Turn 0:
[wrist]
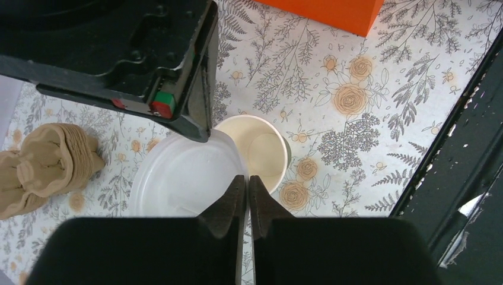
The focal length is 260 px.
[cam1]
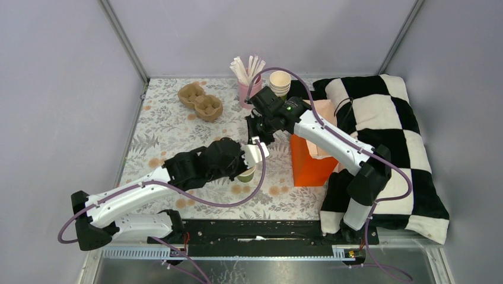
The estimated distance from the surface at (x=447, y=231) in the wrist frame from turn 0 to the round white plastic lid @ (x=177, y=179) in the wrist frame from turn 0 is 12.3 inches.
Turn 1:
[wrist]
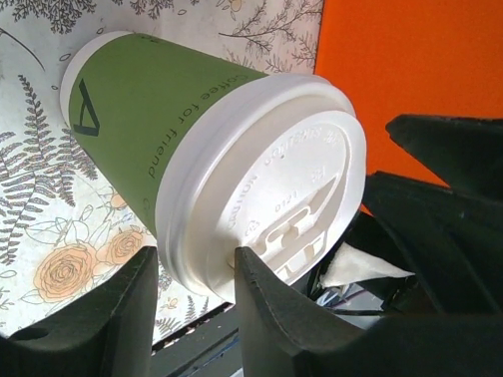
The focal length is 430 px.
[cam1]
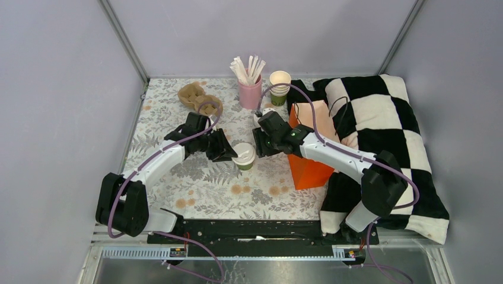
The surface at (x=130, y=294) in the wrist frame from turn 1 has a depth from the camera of 3.7 inches.
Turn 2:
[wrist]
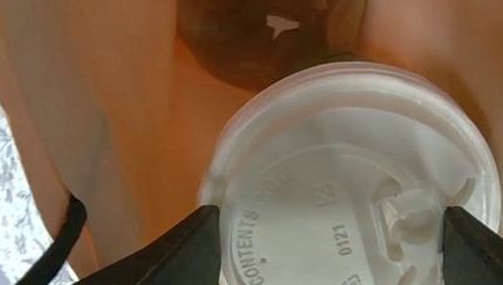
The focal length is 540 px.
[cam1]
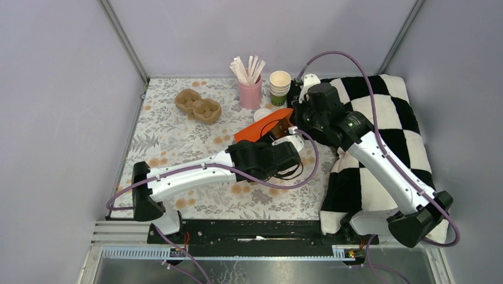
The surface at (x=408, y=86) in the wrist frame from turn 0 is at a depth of 12.2 inches.
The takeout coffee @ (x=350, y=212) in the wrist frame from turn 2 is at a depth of 5.6 inches.
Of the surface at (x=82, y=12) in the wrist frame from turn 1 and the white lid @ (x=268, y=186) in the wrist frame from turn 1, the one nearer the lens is the white lid @ (x=268, y=186) in the wrist frame from turn 1.
